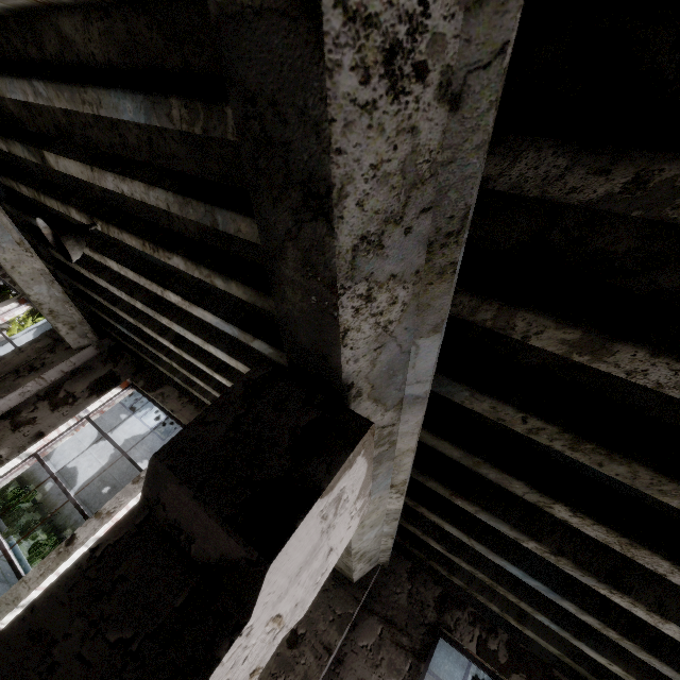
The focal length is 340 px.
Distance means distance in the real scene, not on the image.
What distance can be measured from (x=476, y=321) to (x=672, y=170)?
70cm

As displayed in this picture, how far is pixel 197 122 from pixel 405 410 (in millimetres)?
1702

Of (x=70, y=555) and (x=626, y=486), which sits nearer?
(x=626, y=486)

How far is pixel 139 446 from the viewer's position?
16.0 m

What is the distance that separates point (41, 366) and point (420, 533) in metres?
6.61

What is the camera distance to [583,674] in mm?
2836

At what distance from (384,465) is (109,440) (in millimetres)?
5046

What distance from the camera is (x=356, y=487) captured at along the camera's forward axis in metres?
1.35

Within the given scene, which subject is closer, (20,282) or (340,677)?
(340,677)

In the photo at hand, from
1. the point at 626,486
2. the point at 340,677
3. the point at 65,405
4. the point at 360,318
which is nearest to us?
the point at 360,318

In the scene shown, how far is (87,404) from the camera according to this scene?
218 inches

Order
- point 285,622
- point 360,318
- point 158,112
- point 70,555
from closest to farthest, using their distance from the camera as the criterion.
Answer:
1. point 360,318
2. point 285,622
3. point 158,112
4. point 70,555

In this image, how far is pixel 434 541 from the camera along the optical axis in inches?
119

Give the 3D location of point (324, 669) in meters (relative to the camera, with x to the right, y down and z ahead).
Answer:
(-0.14, 2.95, 3.04)

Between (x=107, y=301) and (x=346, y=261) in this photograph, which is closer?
(x=346, y=261)

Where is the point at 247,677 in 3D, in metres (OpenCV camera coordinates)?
(-0.31, 1.11, 1.12)

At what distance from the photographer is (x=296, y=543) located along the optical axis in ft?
3.30

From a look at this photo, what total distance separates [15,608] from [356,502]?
4711 millimetres

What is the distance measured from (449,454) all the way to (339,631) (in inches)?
96.9

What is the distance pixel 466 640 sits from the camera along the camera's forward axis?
10.9ft

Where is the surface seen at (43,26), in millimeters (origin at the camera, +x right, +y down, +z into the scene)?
(-1902, -2011, 2178)

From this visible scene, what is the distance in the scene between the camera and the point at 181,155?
7.01 feet

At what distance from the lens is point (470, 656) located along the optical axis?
332 centimetres
